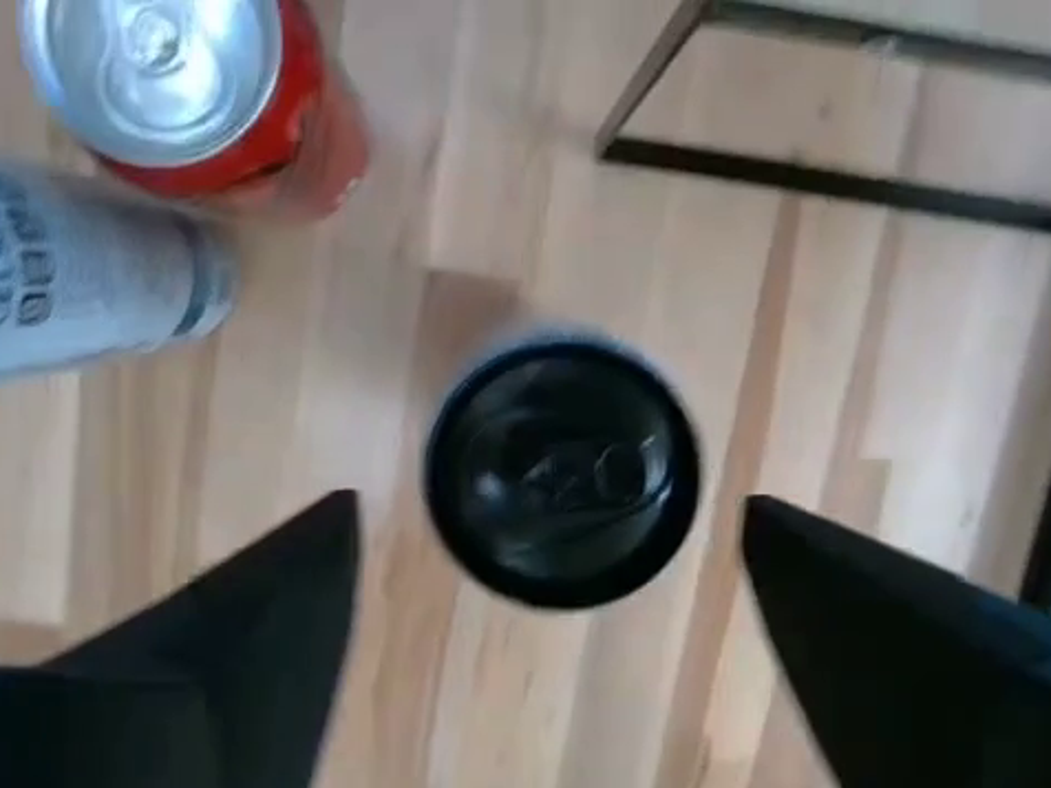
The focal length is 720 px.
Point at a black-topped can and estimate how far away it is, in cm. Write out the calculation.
Pixel: (564, 449)
Edge pixels: (467, 376), (661, 569)
Span in the image = √((661 - 467)² + (569 - 376)²) = 274 px
Actual span ≈ 5.5 cm
Distance = focal length · actual span / span in the image = 720 · 5.5 / 274 = 14.5 cm
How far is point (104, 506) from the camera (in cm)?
29.6
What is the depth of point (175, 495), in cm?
29.6
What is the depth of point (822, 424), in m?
0.30
